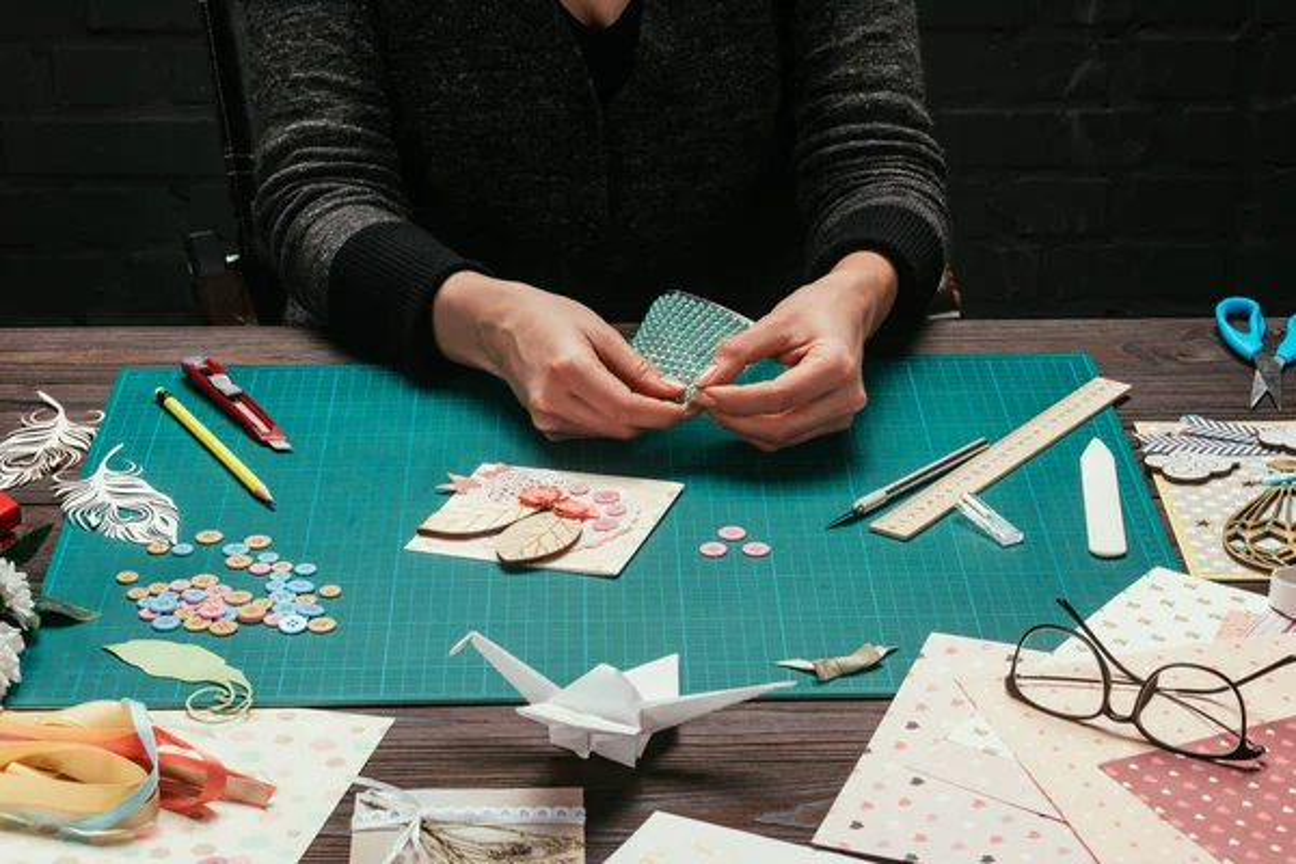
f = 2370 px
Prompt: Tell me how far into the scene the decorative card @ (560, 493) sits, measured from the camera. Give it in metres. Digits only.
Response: 1.3

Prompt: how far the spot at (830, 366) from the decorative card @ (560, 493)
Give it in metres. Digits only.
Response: 0.2

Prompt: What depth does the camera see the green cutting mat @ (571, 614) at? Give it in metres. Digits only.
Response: 1.2

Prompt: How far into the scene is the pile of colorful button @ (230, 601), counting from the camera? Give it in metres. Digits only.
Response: 1.2

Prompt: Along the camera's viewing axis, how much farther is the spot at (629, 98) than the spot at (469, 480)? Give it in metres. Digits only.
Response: 0.3

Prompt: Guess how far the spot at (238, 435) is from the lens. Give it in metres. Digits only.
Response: 1.4

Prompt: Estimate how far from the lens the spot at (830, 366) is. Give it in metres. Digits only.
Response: 1.4

